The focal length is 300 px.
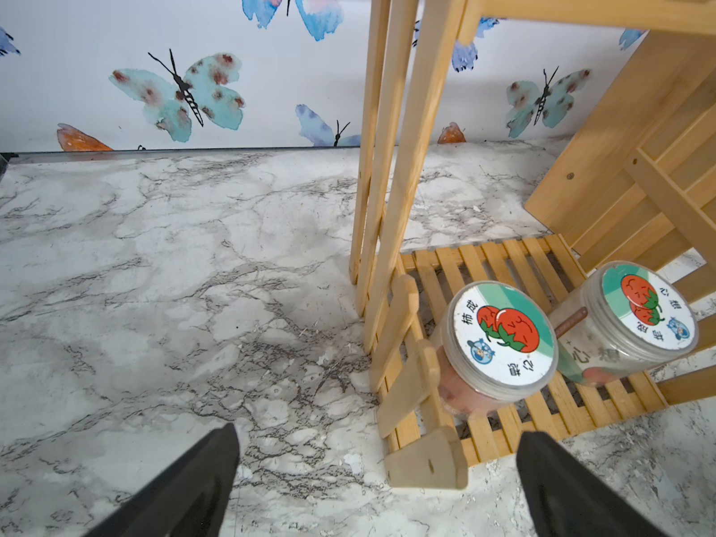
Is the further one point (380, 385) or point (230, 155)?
point (230, 155)

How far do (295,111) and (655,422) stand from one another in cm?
55.9

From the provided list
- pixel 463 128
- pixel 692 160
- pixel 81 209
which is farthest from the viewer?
pixel 463 128

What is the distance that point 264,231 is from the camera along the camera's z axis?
1.233 feet

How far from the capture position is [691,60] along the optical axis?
24.8 centimetres

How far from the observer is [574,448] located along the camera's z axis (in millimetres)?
271

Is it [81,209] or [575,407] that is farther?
[81,209]

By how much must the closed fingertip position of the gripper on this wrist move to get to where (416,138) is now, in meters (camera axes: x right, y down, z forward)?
(0.018, -0.100, 0.025)

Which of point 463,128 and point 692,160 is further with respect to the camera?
point 463,128

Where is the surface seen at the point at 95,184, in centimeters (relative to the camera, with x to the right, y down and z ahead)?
(-32.1, -9.6, 39.3)

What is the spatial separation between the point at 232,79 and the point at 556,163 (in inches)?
16.84

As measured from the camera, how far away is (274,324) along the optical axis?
314 millimetres

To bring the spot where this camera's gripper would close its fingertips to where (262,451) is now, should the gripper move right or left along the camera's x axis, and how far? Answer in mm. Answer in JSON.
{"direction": "left", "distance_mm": 86}

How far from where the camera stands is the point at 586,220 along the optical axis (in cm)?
35.6

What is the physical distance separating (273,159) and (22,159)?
0.993 feet

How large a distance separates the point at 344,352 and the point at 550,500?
0.782 feet

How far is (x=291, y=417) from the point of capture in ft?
0.888

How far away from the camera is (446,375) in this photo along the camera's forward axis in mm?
223

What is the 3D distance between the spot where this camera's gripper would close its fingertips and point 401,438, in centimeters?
17.9

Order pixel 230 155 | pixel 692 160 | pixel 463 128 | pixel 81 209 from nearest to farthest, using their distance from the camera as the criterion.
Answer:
pixel 692 160
pixel 81 209
pixel 230 155
pixel 463 128

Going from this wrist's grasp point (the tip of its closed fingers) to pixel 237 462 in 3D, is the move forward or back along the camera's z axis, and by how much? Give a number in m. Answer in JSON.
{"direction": "forward", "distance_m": 0.020}

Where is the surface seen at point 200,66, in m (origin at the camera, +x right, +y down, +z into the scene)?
(-0.192, -0.232, 0.387)

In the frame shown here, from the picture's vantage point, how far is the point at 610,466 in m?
0.265

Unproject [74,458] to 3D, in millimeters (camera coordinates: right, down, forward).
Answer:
(-222, 140, 248)

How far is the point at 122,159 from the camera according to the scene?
419mm

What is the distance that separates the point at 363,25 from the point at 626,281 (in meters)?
0.395

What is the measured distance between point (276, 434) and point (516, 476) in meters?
0.215
